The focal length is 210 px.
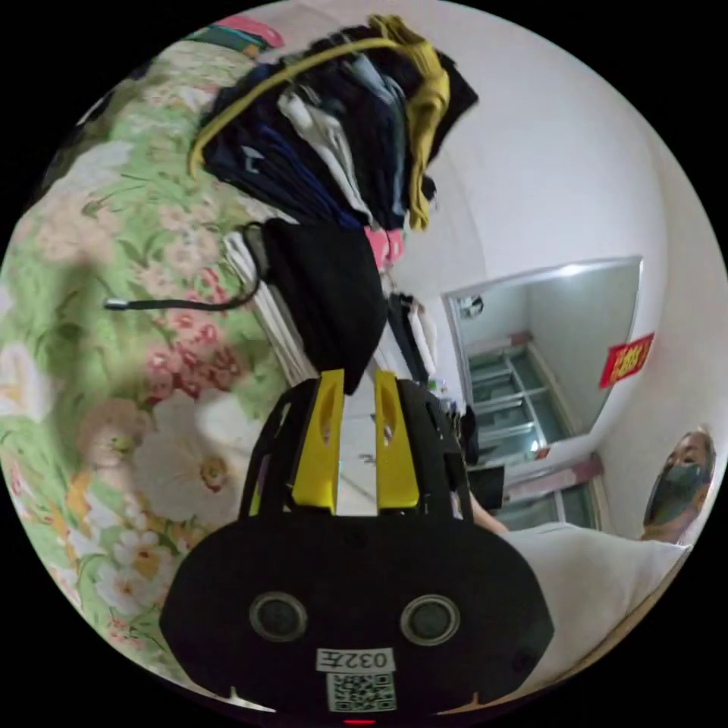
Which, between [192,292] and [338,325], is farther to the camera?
[338,325]

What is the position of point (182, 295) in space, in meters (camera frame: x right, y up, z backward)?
(-0.189, 0.080, -0.165)

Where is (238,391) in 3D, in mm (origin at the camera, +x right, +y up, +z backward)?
(-140, -21, -214)

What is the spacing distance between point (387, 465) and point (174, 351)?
207 mm

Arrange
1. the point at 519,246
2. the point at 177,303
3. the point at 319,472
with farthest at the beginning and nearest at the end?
the point at 519,246 > the point at 177,303 > the point at 319,472

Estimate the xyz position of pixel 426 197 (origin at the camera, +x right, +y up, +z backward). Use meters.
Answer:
(0.154, 0.435, -0.414)

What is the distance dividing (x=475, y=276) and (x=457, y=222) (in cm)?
32.3

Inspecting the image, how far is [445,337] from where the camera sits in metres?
1.35

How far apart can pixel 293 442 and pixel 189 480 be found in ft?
0.53

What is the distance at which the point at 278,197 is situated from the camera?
1.008 ft

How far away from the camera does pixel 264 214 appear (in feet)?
0.99

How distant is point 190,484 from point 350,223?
608 millimetres

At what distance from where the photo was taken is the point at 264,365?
26.2cm

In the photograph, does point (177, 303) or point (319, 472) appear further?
point (177, 303)

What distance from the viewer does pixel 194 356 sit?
0.17m

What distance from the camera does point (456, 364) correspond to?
1456 mm

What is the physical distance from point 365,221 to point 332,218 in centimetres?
9.6

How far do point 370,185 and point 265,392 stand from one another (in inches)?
17.39

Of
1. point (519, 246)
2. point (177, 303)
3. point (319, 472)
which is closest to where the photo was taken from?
point (319, 472)

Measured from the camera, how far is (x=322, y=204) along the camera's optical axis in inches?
14.92

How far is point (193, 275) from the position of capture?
0.592ft

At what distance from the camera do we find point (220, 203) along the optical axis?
0.21 metres

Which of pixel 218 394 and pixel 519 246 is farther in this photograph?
pixel 519 246
